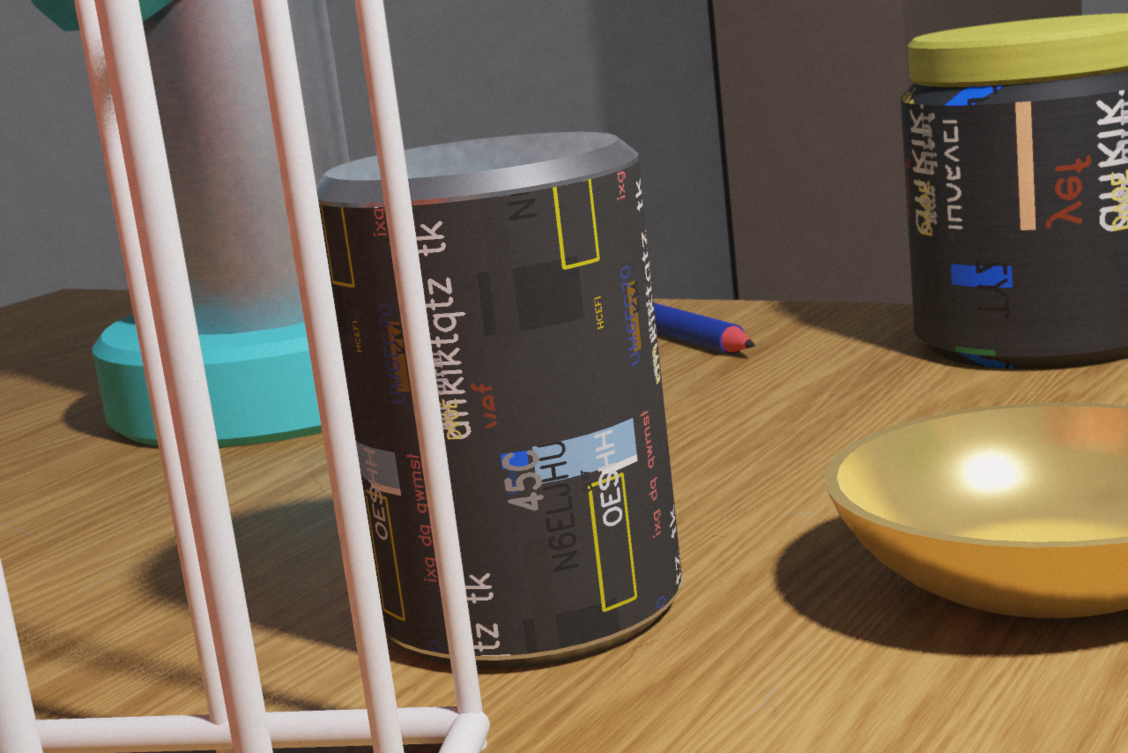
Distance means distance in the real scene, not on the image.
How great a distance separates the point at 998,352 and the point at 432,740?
0.285 meters

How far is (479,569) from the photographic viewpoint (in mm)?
338

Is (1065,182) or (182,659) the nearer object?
(182,659)

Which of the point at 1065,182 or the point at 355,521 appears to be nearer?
the point at 355,521

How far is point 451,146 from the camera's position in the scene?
1.225 ft

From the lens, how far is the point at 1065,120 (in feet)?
1.634

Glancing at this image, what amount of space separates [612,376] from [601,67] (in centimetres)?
343.0

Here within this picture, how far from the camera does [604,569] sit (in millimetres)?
343

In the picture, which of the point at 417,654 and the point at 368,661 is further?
the point at 417,654

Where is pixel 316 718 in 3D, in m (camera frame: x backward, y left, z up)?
(-0.317, 0.050, -0.069)

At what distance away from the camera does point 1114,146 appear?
50.2 centimetres

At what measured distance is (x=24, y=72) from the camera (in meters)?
3.291

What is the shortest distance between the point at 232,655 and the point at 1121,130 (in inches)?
15.45

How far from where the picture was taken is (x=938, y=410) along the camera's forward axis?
495mm

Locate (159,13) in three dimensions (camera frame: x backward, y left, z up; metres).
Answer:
(-0.537, 0.138, 0.124)

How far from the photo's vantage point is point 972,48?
1.662 ft

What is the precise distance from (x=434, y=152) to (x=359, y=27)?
0.087 metres
